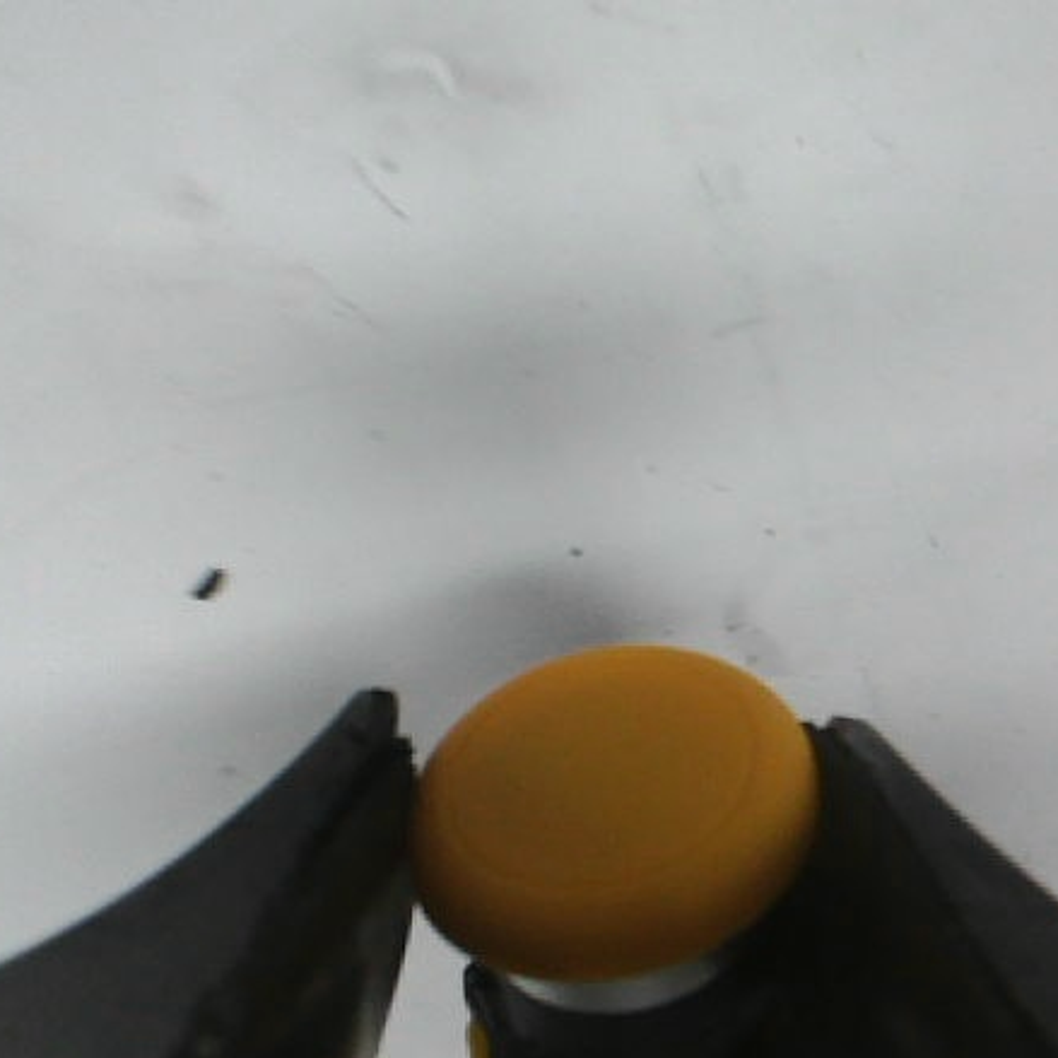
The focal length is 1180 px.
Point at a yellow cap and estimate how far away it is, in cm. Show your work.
Pixel: (618, 808)
Edge pixels: (415, 813), (815, 813)
Size in the image = 815 - 415 = 400 px
Physical size ≈ 3.7 cm
Depth = focal length · physical size / size in the image = 1180 · 3.7 / 400 = 10.9 cm
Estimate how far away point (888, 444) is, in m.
0.205
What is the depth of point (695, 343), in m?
0.199
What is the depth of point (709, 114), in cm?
19.6
